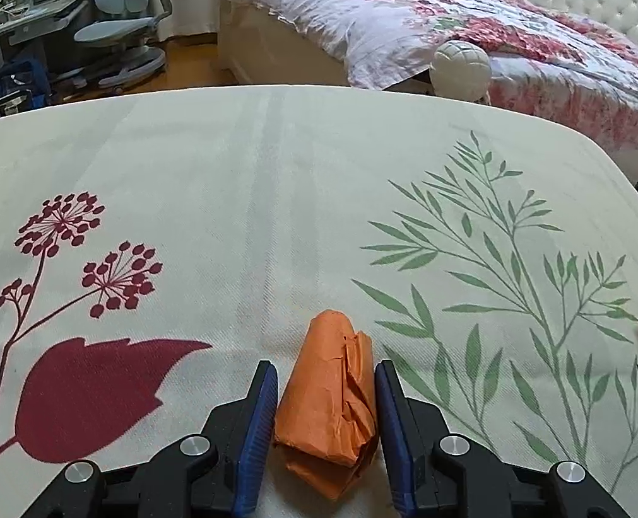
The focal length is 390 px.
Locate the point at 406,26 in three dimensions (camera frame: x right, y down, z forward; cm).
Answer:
(14.2, -38.9, 55.4)

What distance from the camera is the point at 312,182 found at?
214 mm

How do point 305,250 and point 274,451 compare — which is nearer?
point 274,451

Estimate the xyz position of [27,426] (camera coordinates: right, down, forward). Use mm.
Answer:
(-111, 62, 107)

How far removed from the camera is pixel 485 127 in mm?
292

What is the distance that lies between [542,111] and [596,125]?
267 mm

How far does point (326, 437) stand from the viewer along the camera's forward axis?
0.307 ft

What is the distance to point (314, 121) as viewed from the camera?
0.874 ft

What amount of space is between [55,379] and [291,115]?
0.751 feet

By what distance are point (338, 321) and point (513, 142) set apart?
248mm

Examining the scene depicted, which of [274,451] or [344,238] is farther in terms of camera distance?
[344,238]

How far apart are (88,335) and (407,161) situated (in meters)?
0.204

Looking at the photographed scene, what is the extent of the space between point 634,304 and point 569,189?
106mm

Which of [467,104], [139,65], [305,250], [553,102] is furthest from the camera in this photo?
[139,65]

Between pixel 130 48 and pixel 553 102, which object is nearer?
pixel 553 102

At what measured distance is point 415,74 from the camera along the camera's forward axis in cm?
53.6

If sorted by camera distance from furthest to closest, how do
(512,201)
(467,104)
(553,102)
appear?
(553,102), (467,104), (512,201)

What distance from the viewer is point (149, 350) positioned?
13.6cm

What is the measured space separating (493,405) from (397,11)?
0.688m

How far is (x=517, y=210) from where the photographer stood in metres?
0.215

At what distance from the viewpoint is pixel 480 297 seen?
165mm

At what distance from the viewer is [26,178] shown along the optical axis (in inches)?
8.31

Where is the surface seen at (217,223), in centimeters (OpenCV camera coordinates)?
(-5.0, -1.8, 18.6)
